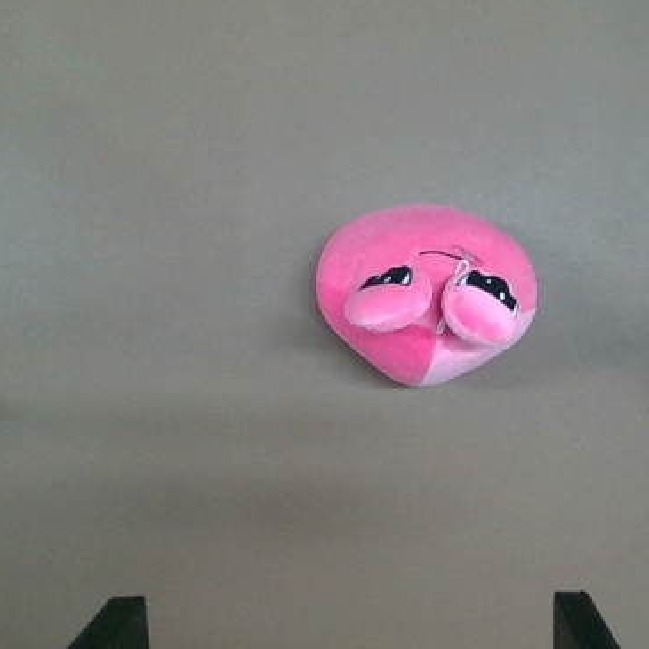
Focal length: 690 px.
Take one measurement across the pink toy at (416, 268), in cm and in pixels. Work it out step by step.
Real span ≈ 15.0 cm
Edge pixels: (387, 210), (467, 370)
Apparent span = √((467 - 387)² + (370 - 210)²) = 179 px
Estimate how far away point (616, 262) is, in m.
0.655
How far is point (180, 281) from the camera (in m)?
0.651
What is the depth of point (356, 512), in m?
0.670
